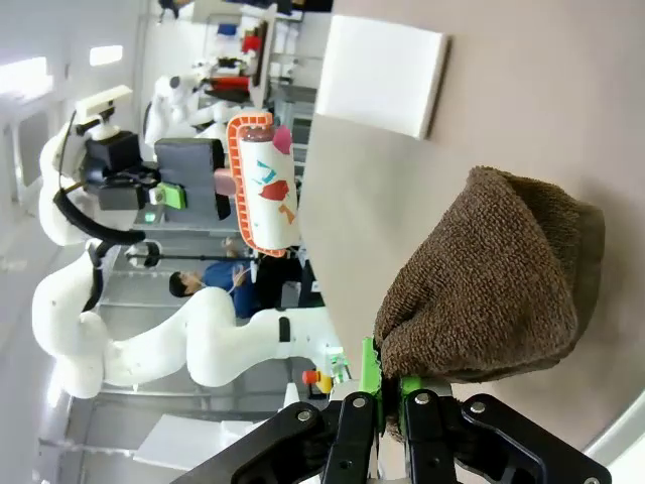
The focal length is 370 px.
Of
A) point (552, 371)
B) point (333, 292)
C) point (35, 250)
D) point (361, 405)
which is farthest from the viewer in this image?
point (35, 250)

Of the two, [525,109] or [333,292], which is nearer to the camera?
[525,109]

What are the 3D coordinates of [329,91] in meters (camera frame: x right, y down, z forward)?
(0.012, -0.157, 0.334)

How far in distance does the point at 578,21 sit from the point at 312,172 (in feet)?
2.001

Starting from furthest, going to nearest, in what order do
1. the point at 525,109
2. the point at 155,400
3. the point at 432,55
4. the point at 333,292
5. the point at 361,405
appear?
the point at 155,400 → the point at 333,292 → the point at 432,55 → the point at 525,109 → the point at 361,405

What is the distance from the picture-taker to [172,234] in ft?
15.965

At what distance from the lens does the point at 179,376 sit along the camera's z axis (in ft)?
9.617

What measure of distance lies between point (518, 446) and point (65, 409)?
134.14 inches

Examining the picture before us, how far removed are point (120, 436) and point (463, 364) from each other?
10.252 feet

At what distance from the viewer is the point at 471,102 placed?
261 mm

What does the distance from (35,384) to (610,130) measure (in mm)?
3237

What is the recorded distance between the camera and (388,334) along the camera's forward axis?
119 millimetres

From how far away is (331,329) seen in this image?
78.4cm

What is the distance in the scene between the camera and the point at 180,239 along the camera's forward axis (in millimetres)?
4806

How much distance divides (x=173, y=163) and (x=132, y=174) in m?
0.075

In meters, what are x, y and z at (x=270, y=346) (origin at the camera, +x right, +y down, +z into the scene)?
(-0.095, 0.192, 0.739)

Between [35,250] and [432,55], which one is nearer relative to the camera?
[432,55]

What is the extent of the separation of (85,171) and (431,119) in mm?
404

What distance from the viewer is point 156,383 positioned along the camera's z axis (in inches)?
110.92

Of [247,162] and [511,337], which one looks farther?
[247,162]

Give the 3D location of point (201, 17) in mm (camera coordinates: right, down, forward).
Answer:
(-1691, -3448, 4432)

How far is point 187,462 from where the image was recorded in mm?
774

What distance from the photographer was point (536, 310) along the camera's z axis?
9.5 cm
